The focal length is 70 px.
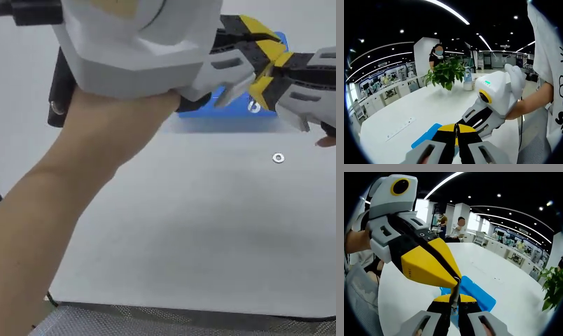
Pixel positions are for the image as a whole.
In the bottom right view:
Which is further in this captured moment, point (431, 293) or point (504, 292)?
point (504, 292)

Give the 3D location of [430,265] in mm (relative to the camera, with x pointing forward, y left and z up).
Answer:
(49, 17, -5)

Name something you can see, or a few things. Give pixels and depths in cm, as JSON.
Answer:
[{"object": "blue container", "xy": [480, 297], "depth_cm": 23.1}]

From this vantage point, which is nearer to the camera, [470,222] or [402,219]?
[402,219]

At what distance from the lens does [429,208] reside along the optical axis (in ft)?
10.276

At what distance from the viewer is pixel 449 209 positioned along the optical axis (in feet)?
12.022

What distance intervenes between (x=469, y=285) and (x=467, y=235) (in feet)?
10.470

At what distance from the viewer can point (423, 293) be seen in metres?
0.232

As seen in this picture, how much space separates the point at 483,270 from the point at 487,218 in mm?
5993

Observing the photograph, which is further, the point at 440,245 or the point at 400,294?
the point at 400,294

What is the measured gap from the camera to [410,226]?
6.2 centimetres

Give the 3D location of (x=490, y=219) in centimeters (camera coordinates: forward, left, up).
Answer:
(484.9, -297.2, 321.3)

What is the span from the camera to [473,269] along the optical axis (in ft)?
1.471

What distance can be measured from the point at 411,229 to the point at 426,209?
4.326 metres

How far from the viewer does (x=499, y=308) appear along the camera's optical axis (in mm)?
201

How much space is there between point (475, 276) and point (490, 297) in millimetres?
184

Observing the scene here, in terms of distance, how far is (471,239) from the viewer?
3.027 metres

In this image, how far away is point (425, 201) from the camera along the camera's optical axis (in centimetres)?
280.3
